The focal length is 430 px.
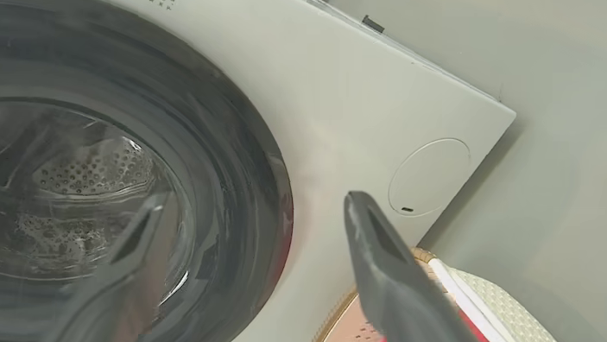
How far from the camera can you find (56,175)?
1.349ft

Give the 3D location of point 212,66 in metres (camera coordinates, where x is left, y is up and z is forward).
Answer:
(0.076, 0.087, 0.356)

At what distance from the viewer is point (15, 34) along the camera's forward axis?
299 millimetres

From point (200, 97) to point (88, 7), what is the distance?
0.106 metres

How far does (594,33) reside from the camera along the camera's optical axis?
0.522 metres

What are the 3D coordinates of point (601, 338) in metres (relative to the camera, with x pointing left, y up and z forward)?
(-0.289, -0.163, 0.416)

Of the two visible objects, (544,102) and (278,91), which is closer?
(278,91)

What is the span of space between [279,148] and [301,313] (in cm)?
25.1

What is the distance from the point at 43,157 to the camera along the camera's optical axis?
1.294ft

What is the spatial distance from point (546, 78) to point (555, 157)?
109 mm

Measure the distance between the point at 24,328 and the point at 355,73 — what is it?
0.468 metres

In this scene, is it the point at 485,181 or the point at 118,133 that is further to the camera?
the point at 485,181

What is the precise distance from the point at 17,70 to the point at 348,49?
27.8cm

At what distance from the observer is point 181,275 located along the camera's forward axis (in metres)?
0.460

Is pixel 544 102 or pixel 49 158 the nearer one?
pixel 49 158

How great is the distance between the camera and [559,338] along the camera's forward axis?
44.8 cm

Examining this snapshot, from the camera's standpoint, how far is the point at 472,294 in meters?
0.396

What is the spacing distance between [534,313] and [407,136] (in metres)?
0.242

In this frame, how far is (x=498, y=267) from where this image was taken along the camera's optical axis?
52.7 centimetres

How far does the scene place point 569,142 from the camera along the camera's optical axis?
0.506 meters

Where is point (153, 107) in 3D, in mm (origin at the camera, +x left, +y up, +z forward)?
(130, 55, 365)
